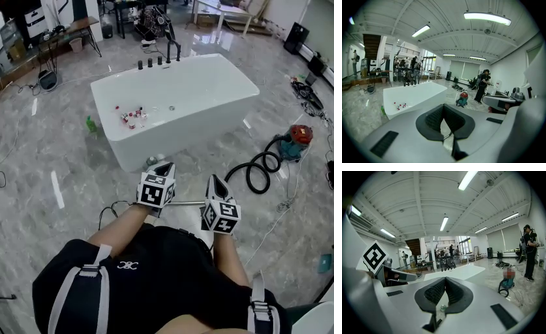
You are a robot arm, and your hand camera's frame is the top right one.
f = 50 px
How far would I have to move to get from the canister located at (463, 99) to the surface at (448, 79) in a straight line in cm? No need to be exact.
408 cm
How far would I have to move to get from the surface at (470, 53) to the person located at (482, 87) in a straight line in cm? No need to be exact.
282 cm
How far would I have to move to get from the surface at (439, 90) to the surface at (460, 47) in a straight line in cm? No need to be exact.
330 cm
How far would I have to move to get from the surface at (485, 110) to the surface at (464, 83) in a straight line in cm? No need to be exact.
386 cm
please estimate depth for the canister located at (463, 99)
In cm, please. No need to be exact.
160 cm
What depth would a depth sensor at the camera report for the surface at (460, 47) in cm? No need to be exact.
288 cm
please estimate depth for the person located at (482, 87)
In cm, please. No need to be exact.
192 cm
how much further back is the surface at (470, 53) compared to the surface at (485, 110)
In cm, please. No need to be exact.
185 cm
